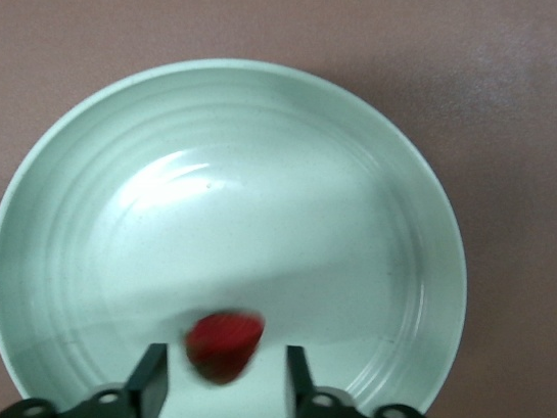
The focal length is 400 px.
Which way, up or down in the image, would the red strawberry at [224, 344] have to slide to end up at the pale green plate at [63, 186]?
Up
For the red strawberry at [224, 344] to end up at the pale green plate at [63, 186], does it shift right or left?
Left
Does the red strawberry at [224, 344] have a width larger than 2 cm? True or false?
True
